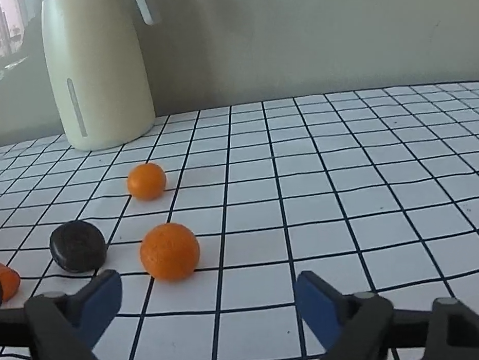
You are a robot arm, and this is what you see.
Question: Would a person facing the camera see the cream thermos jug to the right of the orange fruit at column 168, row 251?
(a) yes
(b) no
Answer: a

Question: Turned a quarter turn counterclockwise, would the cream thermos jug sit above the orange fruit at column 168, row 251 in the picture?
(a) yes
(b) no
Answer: b

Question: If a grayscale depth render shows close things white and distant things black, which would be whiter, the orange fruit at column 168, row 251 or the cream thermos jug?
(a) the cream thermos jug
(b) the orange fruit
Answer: b

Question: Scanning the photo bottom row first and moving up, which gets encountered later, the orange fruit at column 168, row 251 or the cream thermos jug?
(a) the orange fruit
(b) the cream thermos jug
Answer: b

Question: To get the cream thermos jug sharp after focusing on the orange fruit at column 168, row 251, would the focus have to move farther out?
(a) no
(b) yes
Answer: b

